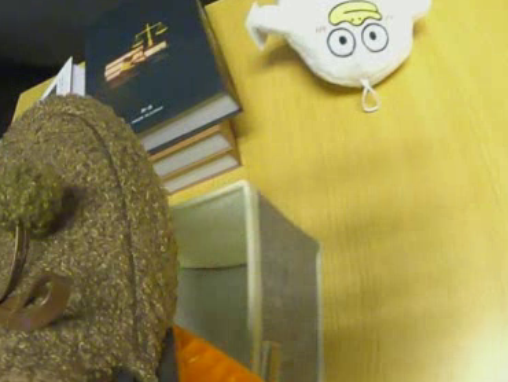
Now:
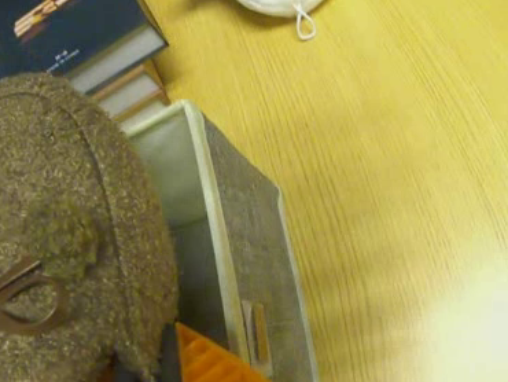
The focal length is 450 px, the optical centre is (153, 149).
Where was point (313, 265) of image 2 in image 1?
[338, 318]
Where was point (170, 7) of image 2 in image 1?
[248, 64]
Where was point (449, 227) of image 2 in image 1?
[461, 300]
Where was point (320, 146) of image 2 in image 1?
[365, 212]
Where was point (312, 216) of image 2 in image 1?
[346, 275]
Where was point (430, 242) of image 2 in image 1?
[441, 311]
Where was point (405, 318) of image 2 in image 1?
[406, 374]
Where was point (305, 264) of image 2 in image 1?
[332, 316]
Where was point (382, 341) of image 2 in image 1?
out of view
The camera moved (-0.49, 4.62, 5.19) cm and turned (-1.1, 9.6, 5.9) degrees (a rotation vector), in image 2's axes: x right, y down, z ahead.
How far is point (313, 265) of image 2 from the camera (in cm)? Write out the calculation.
Match in image 1: (338, 318)
Lens distortion: too large to triangulate
Depth by eye ≈ 32.9 cm
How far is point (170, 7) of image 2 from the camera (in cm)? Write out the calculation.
Match in image 1: (248, 64)
Lens distortion: too large to triangulate
Depth by eye ≈ 55.3 cm
